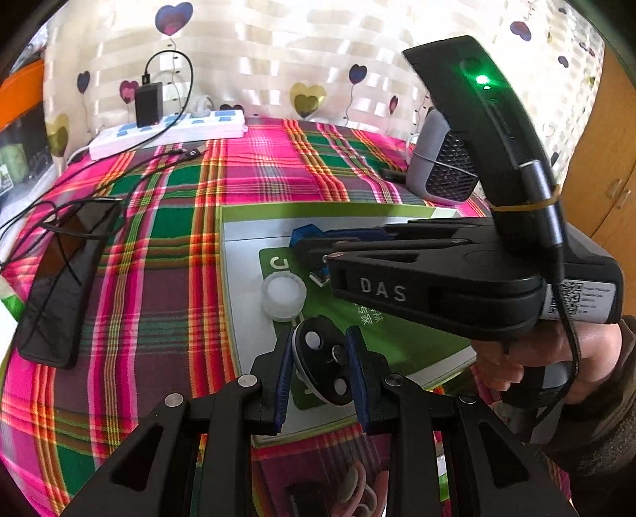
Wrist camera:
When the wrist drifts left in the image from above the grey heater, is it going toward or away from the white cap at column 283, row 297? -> toward
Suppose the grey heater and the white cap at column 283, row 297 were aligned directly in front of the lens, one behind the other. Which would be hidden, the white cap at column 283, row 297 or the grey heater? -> the grey heater
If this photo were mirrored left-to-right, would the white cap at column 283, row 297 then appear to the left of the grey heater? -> no
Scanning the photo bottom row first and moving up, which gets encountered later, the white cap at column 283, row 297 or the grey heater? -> the grey heater
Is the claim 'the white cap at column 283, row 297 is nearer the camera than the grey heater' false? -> no
